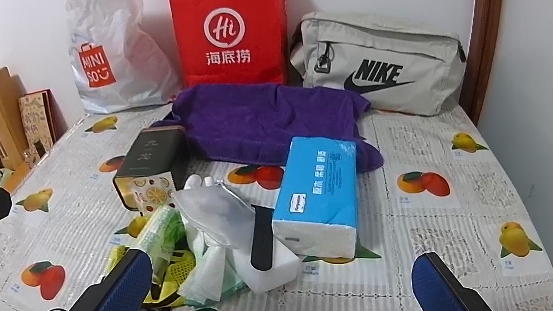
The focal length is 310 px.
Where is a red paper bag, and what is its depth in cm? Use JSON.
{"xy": [229, 16], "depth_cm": 56.2}
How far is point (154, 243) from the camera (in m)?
0.276
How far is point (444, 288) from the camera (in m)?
0.082
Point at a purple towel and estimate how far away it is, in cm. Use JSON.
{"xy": [248, 125], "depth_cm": 55.1}
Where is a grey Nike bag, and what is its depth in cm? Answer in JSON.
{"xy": [405, 66], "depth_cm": 55.0}
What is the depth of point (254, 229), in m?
0.326
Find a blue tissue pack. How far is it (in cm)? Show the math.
Location: (315, 209)
Endpoints: (278, 196), (355, 198)
Size in the image = √((355 - 278)² + (198 - 196)²) = 77 px
Physical size ≈ 8.4 cm
Depth = focal length × physical size / size in the image = 310 × 8.4 / 77 = 33.8 cm
